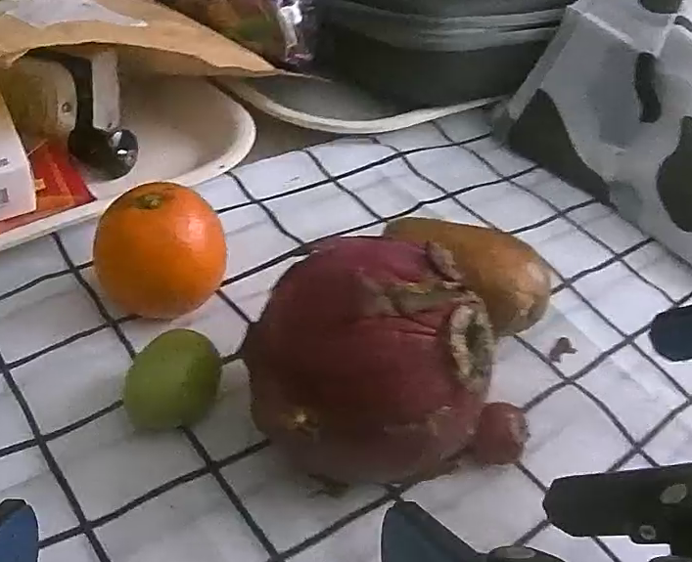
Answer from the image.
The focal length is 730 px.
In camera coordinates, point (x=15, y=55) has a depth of 10 inches.
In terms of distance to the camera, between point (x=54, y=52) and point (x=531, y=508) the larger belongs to point (x=54, y=52).
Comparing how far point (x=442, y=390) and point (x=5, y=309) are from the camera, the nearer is point (x=442, y=390).
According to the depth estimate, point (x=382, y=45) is 16 inches from the camera.
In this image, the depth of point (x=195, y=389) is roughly 9 inches.
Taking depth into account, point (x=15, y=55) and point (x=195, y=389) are 6 inches apart.
